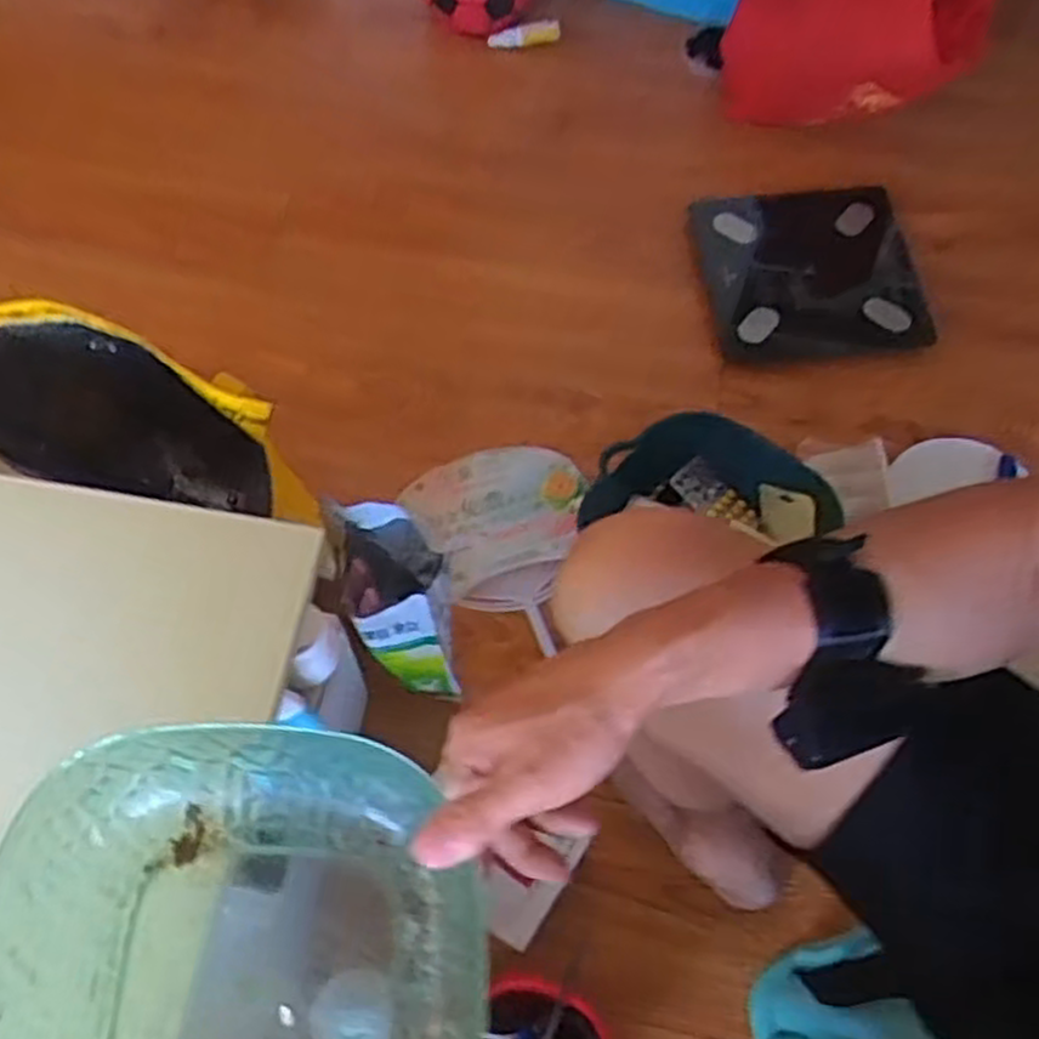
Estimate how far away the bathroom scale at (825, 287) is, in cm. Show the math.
Endpoints: (696, 275), (919, 275)
True span ~ 27.8 cm
Span in the image = 919 - 696 = 223 px
Focal length ~ 940 px
Distance from the camera = focal length * true span / span in the image = 940 * 27.8 / 223 = 117.2 cm
